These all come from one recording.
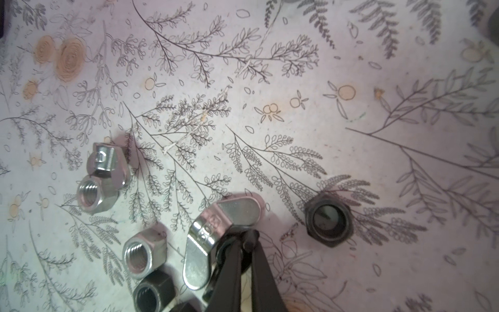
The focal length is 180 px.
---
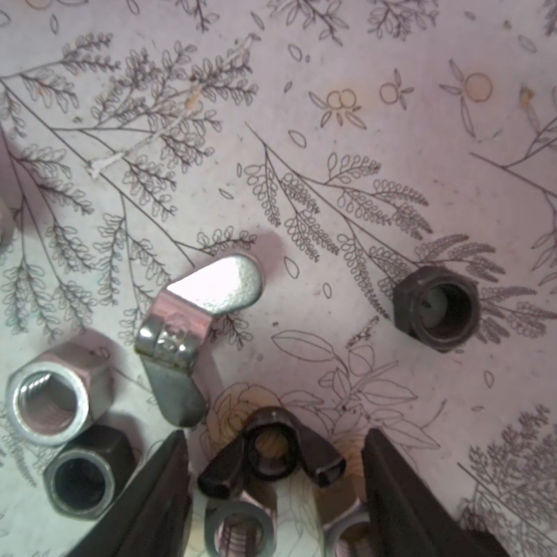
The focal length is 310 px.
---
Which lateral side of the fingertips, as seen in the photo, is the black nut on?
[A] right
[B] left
[B]
